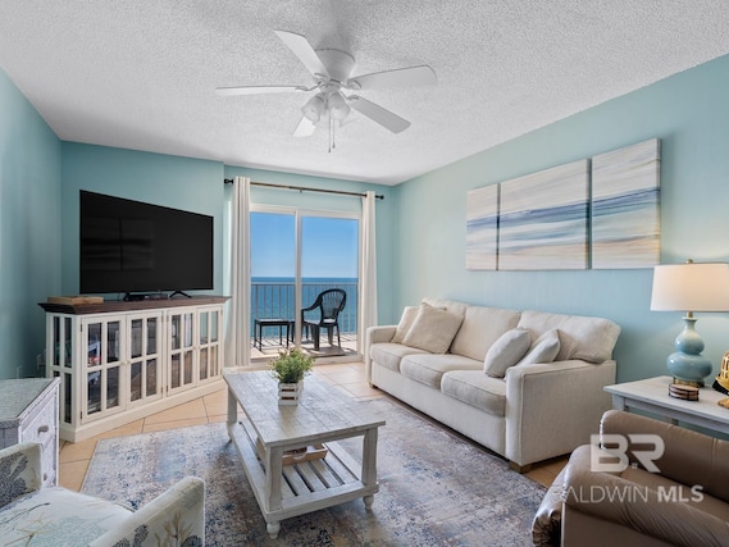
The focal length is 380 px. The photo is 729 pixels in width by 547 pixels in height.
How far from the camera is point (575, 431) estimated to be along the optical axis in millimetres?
2530

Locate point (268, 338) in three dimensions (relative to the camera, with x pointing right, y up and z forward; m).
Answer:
(-1.62, -1.10, 6.26)

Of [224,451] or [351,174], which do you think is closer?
[224,451]

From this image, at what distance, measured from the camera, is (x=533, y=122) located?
3.23 metres

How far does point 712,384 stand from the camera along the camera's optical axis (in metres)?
2.19

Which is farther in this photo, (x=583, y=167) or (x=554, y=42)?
(x=583, y=167)

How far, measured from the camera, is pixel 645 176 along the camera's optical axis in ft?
8.52

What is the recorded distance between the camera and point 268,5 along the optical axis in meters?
1.79

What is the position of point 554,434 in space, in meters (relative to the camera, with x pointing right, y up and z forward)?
(1.21, -1.03, 2.45)

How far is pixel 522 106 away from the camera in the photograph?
2.92 metres

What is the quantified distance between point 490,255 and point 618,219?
1.23m

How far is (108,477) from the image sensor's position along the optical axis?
216 centimetres

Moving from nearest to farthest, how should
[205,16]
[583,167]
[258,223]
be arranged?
[205,16] → [583,167] → [258,223]

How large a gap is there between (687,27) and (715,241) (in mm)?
1198

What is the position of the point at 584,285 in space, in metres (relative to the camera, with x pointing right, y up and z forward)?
(1.72, -0.09, 3.01)

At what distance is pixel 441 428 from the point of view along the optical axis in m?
3.05

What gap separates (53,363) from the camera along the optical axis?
2.72 meters

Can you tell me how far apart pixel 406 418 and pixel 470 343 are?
924mm

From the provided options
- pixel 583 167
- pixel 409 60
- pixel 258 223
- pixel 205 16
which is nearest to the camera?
pixel 205 16

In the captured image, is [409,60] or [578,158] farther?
[578,158]

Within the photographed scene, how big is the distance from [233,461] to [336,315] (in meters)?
3.18

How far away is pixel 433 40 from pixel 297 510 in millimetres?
2500

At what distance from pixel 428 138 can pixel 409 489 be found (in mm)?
2910
